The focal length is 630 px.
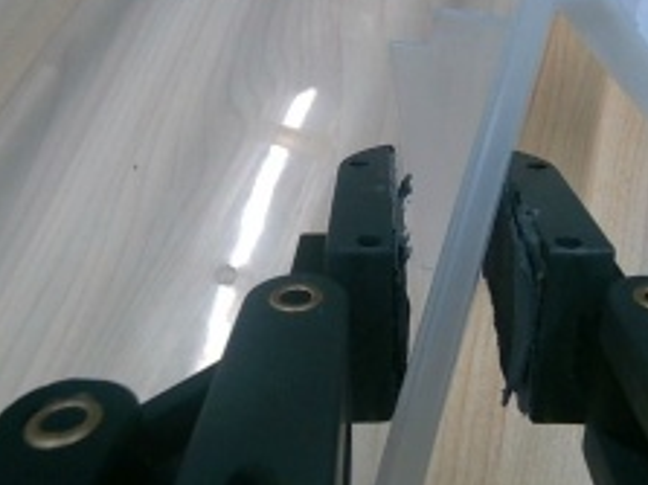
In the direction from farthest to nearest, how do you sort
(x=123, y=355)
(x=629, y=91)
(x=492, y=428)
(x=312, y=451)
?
(x=123, y=355), (x=492, y=428), (x=629, y=91), (x=312, y=451)

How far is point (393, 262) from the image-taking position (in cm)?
8.2

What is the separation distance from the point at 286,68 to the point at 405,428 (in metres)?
0.161

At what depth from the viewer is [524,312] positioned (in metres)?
0.082

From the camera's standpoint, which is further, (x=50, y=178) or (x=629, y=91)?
(x=50, y=178)

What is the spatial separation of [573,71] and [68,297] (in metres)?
0.173

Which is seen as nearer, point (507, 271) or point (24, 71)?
point (507, 271)

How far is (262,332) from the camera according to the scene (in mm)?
72

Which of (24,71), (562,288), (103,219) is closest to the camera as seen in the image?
(562,288)

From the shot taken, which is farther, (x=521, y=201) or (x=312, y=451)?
(x=521, y=201)

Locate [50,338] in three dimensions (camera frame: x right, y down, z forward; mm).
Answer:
(-77, 27, 191)

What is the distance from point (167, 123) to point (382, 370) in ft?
0.513

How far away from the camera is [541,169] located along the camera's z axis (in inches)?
3.88

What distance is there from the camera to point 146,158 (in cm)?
21.2

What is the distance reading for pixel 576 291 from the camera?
77 millimetres

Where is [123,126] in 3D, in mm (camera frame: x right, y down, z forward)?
(-67, -39, 220)

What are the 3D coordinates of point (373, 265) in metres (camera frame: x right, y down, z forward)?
(0.007, 0.003, 0.081)

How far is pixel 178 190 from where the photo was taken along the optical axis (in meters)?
0.205

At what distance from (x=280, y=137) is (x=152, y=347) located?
7.5 cm

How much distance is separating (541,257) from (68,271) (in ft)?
0.522

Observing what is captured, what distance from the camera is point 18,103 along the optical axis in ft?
0.761

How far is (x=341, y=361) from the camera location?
67 mm
